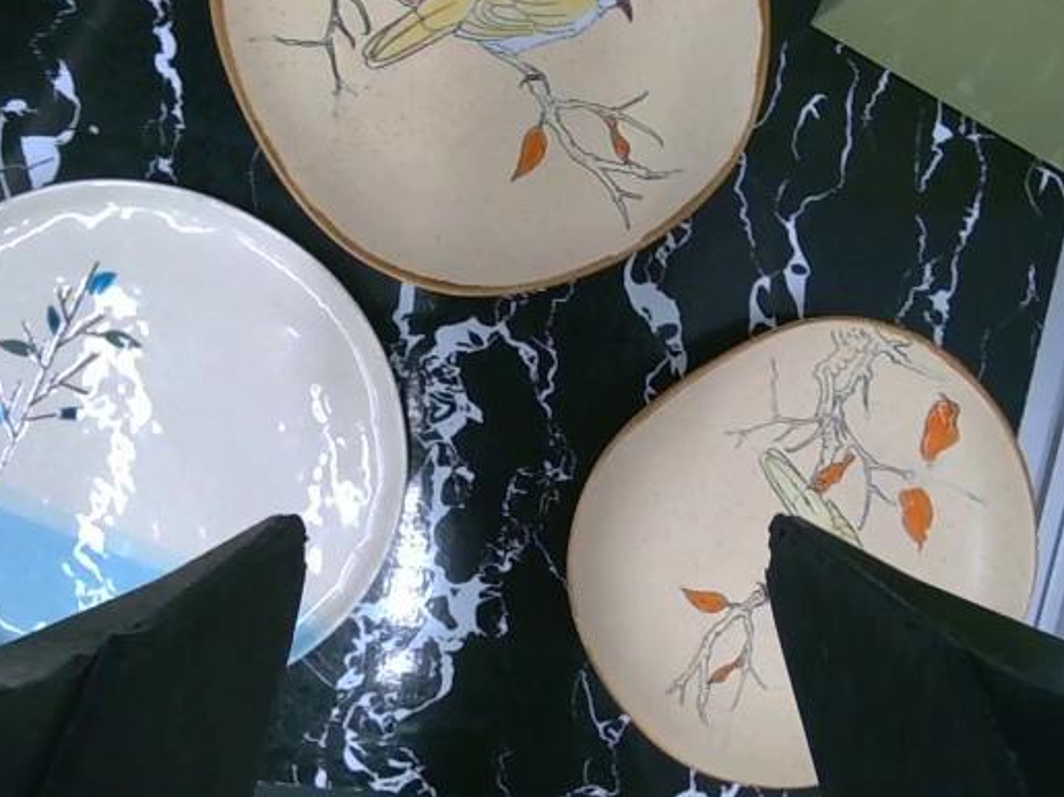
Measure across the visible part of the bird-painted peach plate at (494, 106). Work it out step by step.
True size ≈ 19.2 cm
Edge pixels: (244, 108), (757, 108)
Apparent size = 757 − 244 = 513 px
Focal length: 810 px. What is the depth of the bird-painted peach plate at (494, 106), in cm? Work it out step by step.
Depth = focal length × true size / apparent size = 810 × 19.2 / 513 = 30.3 cm
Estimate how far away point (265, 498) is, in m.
0.328
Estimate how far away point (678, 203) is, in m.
0.317
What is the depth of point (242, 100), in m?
0.282
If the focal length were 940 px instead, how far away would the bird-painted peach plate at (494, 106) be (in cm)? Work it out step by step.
Depth = focal length × true size / apparent size = 940 × 19.2 / 513 = 35.2 cm
